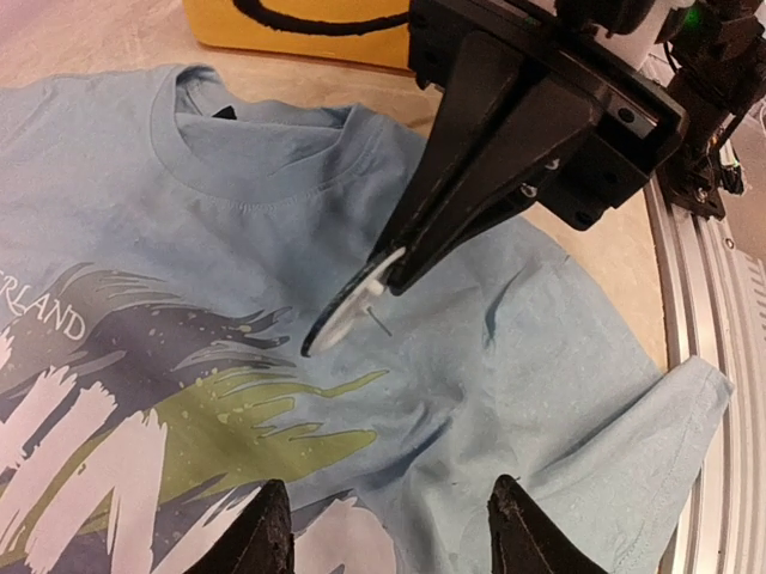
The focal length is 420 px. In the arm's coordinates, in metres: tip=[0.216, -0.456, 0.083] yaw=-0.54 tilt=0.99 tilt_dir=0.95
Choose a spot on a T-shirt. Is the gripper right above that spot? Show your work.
T-shirt: at (180, 239)
Going straight down, the gripper lands at: (372, 501)
Error right in the image: about -0.101 m
Error up in the image: about 0.124 m
Image right, in the arm's axes = (cos(yaw), sin(yaw)) = (cos(-0.54), sin(-0.54)) = (0.858, -0.514)
Image up, in the arm's axes = (-sin(yaw), cos(yaw)) = (0.514, 0.858)
Move = error right * image right + error up * image up = -0.101 * (0.858, -0.514) + 0.124 * (0.514, 0.858) = (-0.023, 0.158) m
Goal = tip + move = (0.216, -0.456) + (-0.023, 0.158) = (0.193, -0.298) m
Length of the move = sqrt((-0.023)^2 + 0.158^2) = 0.160 m
Lined up (within 0.02 m)? 0.160 >= 0.02, so no
